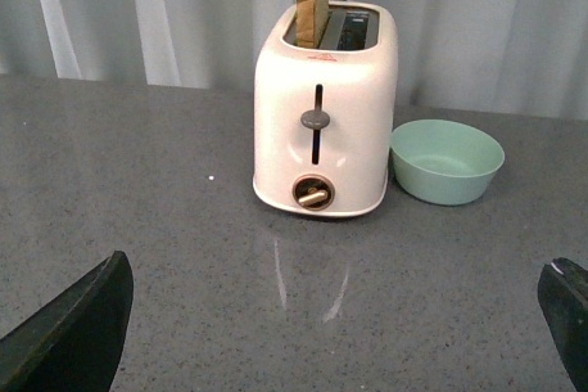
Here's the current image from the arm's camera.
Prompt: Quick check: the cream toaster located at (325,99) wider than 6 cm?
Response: yes

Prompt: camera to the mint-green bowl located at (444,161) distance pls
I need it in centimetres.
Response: Approximately 59.9 cm.

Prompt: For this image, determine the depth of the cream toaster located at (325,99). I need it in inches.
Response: Its depth is about 16.8 in.

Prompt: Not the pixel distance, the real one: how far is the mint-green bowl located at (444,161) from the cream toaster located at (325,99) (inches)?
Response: Estimated: 9.3 in.

